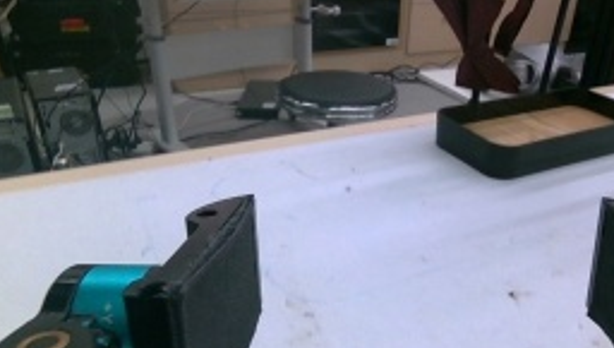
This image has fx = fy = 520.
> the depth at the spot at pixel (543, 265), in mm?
302 mm
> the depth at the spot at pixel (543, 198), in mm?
377 mm
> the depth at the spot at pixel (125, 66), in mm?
2659 mm
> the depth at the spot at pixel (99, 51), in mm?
2602 mm
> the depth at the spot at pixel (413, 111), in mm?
2404 mm
